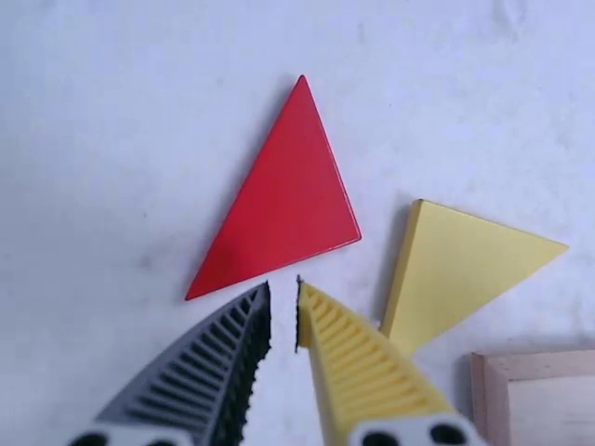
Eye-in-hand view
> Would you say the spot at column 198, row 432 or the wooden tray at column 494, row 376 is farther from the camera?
wooden tray at column 494, row 376
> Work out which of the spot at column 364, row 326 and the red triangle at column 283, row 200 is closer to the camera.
spot at column 364, row 326
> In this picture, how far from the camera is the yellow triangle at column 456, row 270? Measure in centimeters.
15.9
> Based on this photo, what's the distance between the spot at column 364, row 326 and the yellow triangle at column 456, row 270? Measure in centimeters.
6.7
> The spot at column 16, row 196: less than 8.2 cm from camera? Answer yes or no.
no
